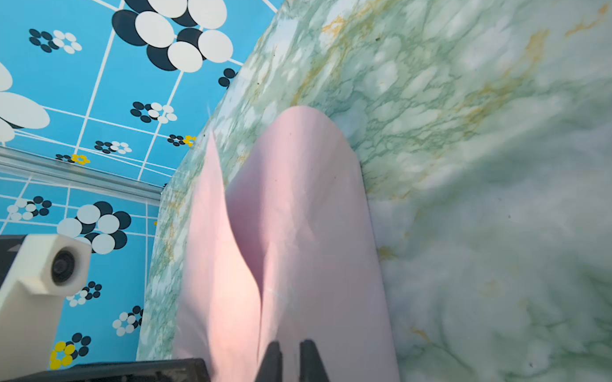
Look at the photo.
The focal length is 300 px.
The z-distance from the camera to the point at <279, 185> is 13.7 centimetres.
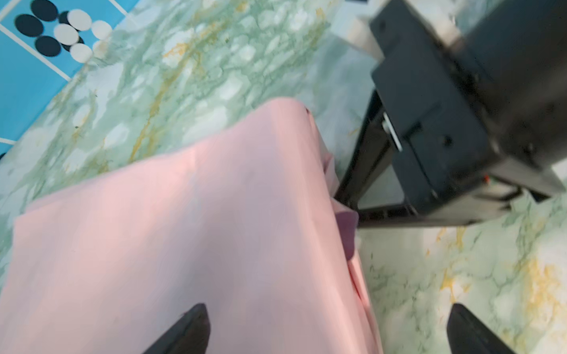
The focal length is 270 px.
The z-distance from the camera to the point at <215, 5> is 33.0 centimetres.
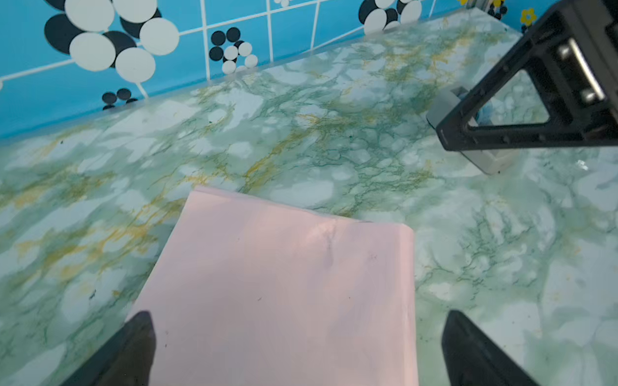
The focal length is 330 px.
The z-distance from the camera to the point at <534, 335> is 33.1 centimetres.
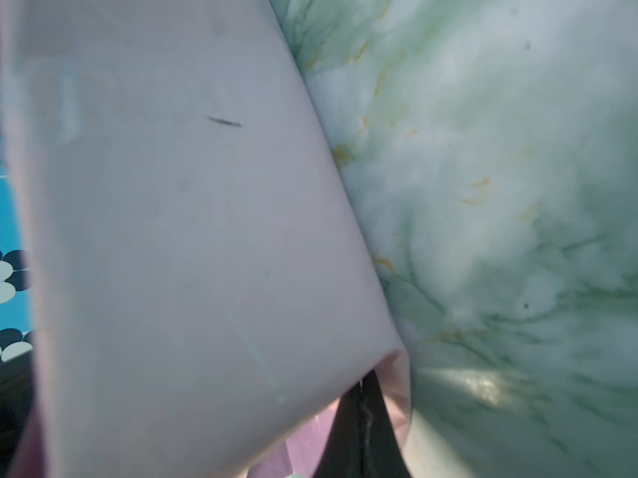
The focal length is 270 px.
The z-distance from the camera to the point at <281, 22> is 12.4 centimetres.
